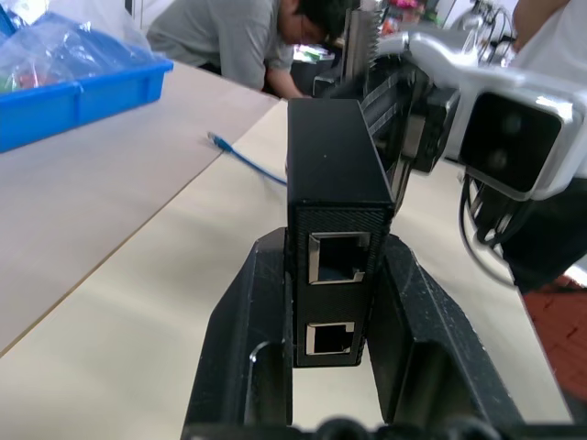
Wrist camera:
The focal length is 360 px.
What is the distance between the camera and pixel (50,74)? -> 15.8 in
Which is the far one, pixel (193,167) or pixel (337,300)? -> pixel (193,167)
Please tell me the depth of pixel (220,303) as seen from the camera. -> 2.7 in
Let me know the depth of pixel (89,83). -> 15.9 in
